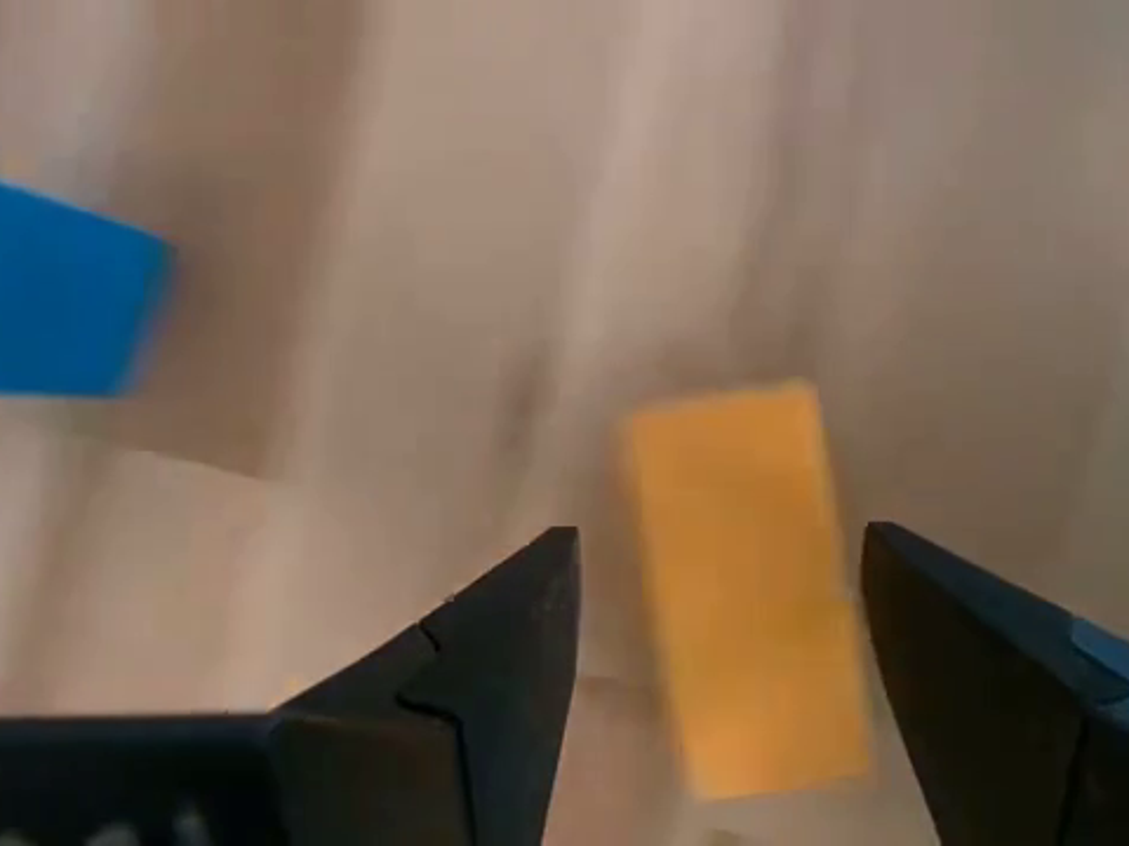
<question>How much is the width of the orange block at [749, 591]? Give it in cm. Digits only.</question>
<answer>3.0</answer>
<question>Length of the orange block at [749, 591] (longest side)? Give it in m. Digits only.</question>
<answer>0.062</answer>
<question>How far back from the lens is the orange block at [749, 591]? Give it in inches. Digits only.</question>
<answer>4.5</answer>
